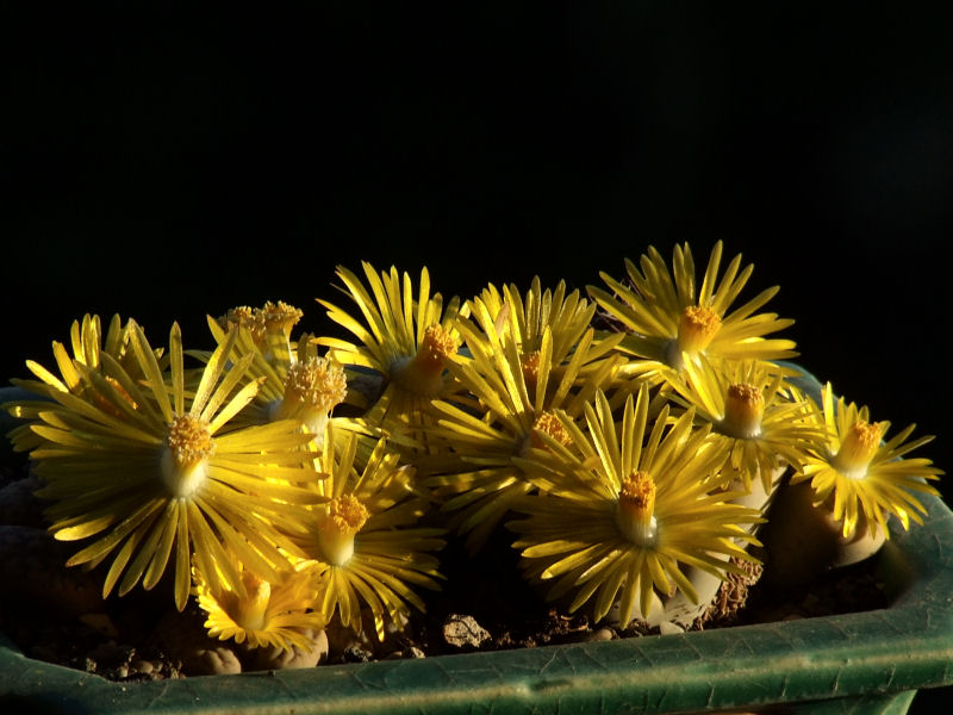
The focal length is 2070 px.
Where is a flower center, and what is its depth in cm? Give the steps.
Location: (186, 455)
Opposite edges: (179, 497), (193, 415)
Size in pixels = sqrt((193 - 179)**2 + (497 - 415)**2) = 83 px
True size ~ 1.1 cm
Distance from the camera = focal length * true size / size in pixels = 2070 * 1.1 / 83 = 27.4 cm
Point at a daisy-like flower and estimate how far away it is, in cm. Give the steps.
Location: (169, 473)
Opposite edges: (38, 421), (300, 528)
Size in pixels = sqrt((300 - 38)**2 + (528 - 421)**2) = 283 px
True size ~ 3.7 cm
Distance from the camera = focal length * true size / size in pixels = 2070 * 3.7 / 283 = 27.1 cm
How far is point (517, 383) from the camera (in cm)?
29.8
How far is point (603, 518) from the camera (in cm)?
28.4
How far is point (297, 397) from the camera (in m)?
0.286
